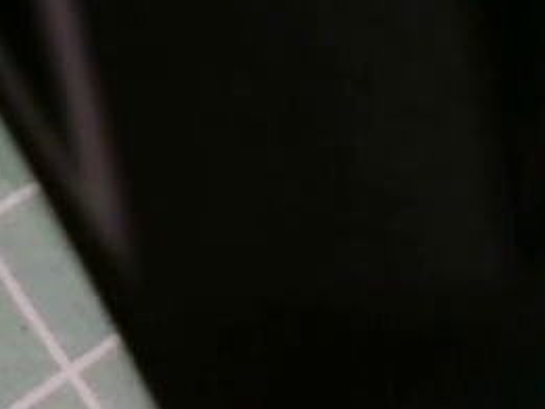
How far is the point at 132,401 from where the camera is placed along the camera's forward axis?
34.3 cm

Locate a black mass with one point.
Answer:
[343, 63]

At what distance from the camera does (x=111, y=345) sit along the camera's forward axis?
34.3 cm

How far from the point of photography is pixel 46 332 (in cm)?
33.5

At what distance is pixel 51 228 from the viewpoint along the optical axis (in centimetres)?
33.9

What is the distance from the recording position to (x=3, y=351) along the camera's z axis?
0.329 metres
